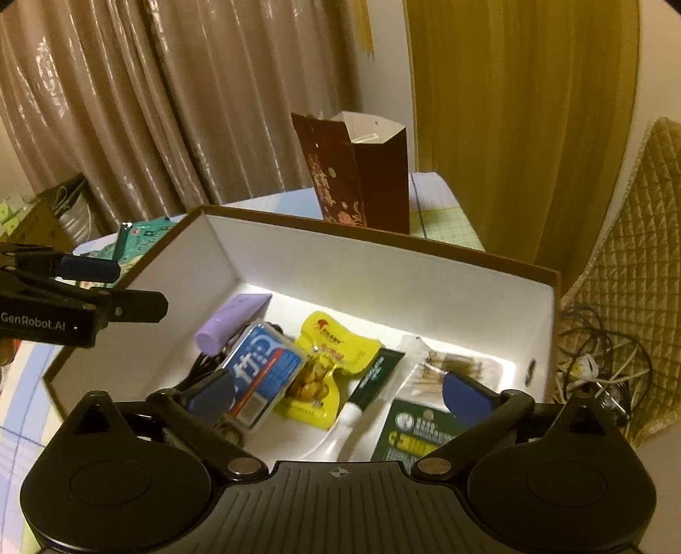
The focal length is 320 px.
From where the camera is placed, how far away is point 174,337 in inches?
12.65

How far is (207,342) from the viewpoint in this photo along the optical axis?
0.28 meters

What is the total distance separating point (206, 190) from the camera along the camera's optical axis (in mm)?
1360

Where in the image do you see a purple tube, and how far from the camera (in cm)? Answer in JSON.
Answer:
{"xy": [229, 326], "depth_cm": 29.6}

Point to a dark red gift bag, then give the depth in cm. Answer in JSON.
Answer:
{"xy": [361, 177], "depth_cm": 32.6}

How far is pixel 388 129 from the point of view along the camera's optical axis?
0.32 meters

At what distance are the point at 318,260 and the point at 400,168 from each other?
0.479ft

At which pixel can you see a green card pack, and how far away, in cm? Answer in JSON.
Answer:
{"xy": [416, 433], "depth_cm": 21.1}

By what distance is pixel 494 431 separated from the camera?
66mm

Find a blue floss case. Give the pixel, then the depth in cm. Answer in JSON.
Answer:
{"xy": [262, 374], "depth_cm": 24.9}

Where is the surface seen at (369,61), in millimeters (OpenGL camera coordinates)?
(82, 604, -765)

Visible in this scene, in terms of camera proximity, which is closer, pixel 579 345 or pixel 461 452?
pixel 461 452

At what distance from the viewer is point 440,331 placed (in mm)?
282

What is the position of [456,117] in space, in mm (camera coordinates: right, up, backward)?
(191, 266, -469)

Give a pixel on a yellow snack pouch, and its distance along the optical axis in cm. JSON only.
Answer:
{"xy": [329, 363], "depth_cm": 27.4}

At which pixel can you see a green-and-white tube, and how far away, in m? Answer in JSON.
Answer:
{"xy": [368, 394], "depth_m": 0.244}

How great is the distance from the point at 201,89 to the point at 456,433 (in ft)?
4.62

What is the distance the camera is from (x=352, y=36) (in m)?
0.99

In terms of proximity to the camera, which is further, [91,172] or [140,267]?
[91,172]

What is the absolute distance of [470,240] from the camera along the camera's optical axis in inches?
15.10

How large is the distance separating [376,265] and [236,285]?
201mm

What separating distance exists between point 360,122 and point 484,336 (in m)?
0.26

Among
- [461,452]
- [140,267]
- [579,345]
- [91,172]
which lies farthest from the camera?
[91,172]
